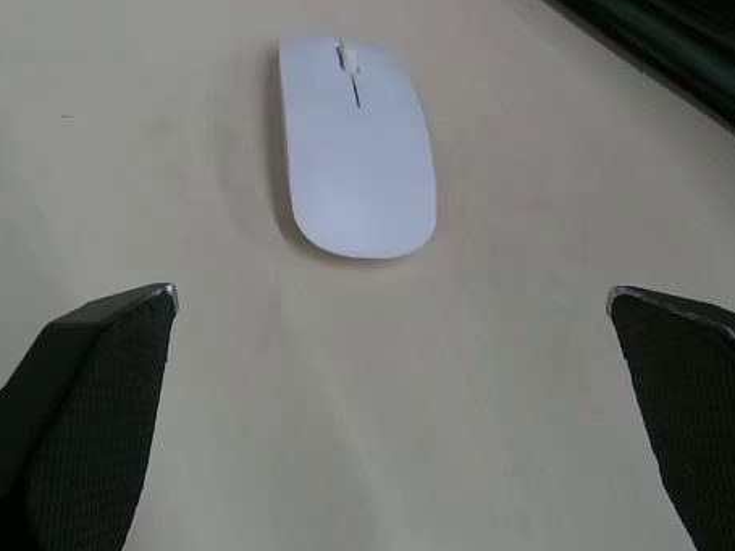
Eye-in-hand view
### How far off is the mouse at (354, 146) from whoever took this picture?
~23.5 centimetres.

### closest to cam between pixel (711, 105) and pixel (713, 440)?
Pixel (713, 440).

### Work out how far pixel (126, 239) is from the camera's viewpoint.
~19.8 centimetres.

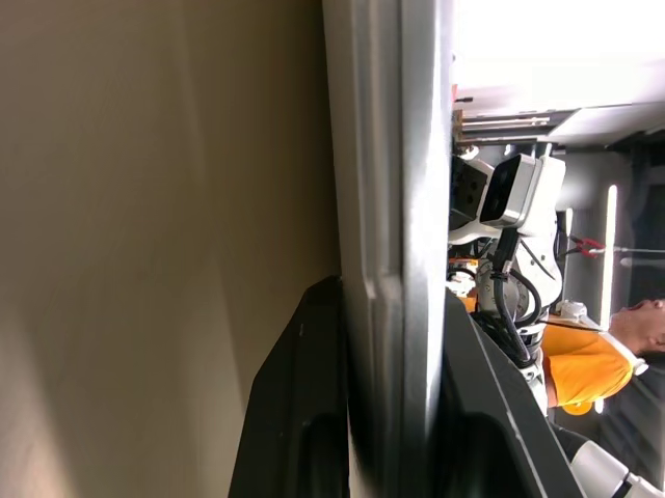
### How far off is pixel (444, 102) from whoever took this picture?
~5.6 centimetres.

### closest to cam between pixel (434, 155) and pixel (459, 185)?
Pixel (434, 155).

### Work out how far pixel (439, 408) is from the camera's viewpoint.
~6.4 centimetres.

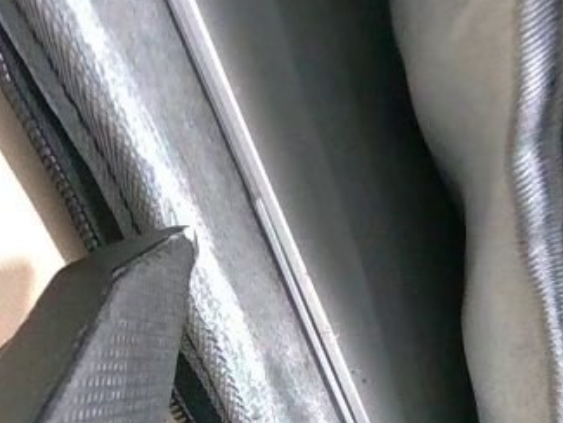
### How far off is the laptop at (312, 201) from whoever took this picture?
~14.1 centimetres.

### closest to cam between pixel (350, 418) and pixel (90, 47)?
Pixel (90, 47).

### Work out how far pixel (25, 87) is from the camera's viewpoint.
~9.3 centimetres.

